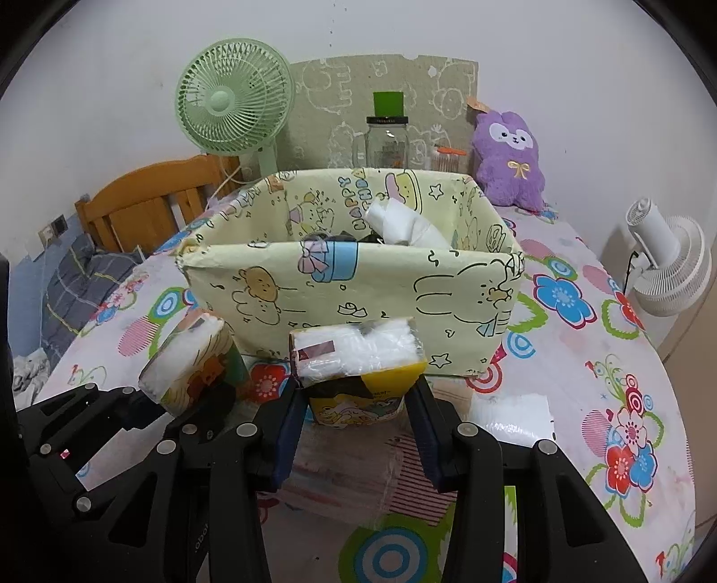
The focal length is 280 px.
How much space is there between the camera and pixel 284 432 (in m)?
0.079

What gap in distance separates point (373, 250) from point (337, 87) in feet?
1.804

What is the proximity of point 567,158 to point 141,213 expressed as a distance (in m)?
1.243

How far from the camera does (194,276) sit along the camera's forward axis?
14.1 centimetres

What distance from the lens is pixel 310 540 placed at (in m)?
0.106

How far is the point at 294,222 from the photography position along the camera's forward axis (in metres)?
0.276

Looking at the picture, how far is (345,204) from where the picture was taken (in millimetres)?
252

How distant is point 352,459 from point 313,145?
2.017 feet

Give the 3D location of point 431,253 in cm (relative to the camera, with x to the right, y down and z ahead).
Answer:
(3.3, -2.4, 11.7)

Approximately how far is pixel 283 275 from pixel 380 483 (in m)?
0.123

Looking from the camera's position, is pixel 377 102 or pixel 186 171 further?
pixel 186 171

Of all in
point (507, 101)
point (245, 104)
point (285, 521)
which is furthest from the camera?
point (507, 101)

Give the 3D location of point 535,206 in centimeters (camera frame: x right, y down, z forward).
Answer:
(32.0, -18.1, 39.5)

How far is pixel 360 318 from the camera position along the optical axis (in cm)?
14.8

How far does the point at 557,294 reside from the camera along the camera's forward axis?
0.771ft

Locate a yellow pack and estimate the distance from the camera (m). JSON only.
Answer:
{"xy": [359, 359], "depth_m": 0.094}

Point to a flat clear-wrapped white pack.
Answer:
(516,417)

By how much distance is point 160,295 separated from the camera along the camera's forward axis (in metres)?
0.275

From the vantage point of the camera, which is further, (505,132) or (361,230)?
(505,132)
